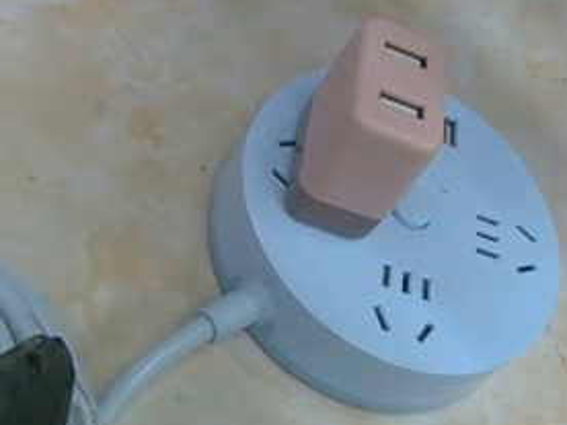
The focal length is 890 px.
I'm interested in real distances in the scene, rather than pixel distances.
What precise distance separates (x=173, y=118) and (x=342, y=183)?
0.079m

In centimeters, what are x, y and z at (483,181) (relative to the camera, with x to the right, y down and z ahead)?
(6.5, -1.0, 28.3)

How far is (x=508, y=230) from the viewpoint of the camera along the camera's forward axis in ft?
0.905

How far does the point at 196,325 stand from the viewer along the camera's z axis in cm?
23.5

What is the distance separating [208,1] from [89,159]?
0.282 ft

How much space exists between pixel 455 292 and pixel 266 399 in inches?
2.46

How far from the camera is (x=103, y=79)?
285 millimetres

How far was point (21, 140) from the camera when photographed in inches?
10.29

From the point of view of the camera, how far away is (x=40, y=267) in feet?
0.795

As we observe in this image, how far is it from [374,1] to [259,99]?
0.083 metres

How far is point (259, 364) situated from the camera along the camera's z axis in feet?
0.827

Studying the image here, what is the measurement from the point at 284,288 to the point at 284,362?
2.7cm

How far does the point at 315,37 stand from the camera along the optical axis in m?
0.333

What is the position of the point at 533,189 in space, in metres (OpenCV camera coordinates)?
(0.083, -0.007, 0.290)

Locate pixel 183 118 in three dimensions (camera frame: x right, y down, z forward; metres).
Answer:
(-0.032, -0.030, 0.289)

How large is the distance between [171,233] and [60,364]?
4.71 inches

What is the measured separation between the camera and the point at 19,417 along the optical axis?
0.414 ft

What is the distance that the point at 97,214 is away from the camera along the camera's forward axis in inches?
10.16
